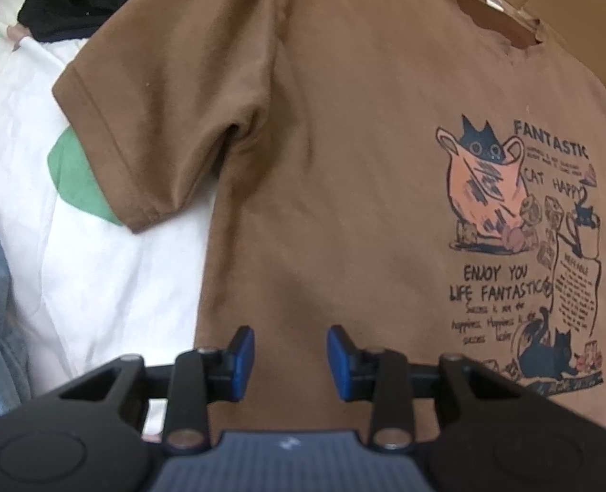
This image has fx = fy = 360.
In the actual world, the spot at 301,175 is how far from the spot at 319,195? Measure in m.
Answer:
0.018
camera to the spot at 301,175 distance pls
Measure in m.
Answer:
0.236
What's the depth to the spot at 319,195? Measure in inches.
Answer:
9.2
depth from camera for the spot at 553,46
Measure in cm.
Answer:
31.5
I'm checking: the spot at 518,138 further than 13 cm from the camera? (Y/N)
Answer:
Y
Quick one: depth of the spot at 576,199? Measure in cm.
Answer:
26.5
